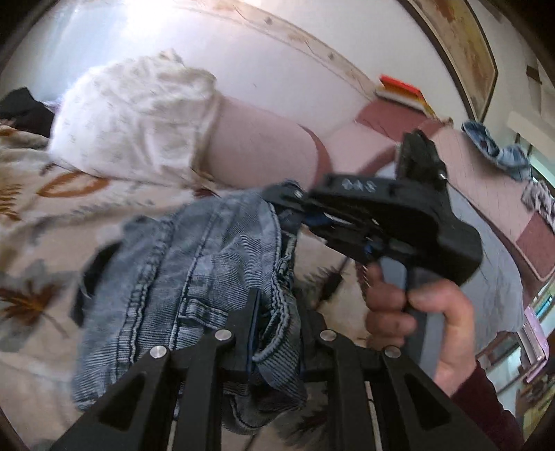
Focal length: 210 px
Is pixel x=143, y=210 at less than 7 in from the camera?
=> No
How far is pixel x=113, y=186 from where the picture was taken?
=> 12.0 in
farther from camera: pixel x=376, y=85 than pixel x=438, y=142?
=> Yes
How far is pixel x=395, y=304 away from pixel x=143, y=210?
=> 14.0 in
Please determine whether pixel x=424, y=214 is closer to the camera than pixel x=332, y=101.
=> Yes
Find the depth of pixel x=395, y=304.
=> 4.1 in
